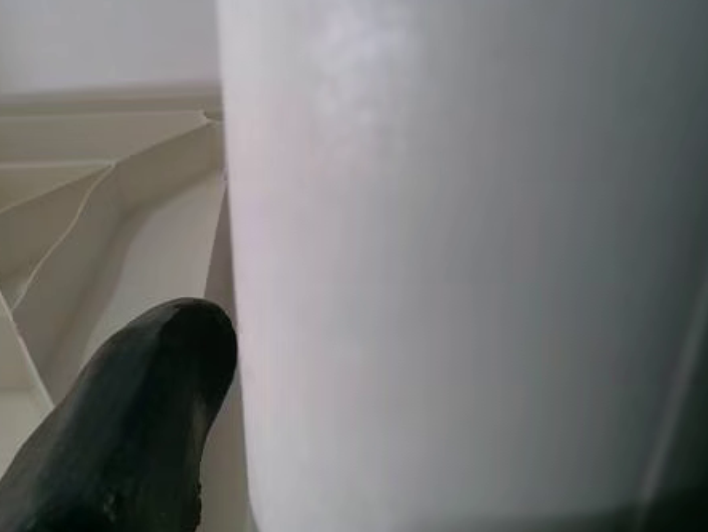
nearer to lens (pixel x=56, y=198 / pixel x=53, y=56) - Pixel x=56, y=198
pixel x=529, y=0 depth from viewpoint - 5.1 centimeters
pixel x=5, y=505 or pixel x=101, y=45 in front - Pixel x=5, y=505
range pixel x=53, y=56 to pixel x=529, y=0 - 49.3 centimeters
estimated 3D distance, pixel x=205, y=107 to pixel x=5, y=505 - 46.0 centimeters
